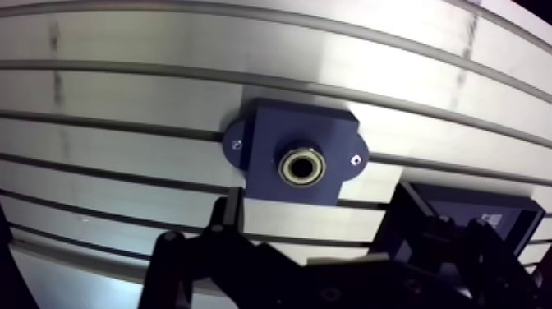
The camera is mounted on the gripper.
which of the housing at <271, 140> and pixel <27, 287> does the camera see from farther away Pixel <27, 287>.
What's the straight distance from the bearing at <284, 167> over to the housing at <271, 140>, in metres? Around 0.021 metres.
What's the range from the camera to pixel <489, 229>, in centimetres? Around 11.2 centimetres.
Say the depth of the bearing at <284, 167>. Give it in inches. Around 8.9 inches.
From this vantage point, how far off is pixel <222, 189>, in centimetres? Around 27.9 centimetres.
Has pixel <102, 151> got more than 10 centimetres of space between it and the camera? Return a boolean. True
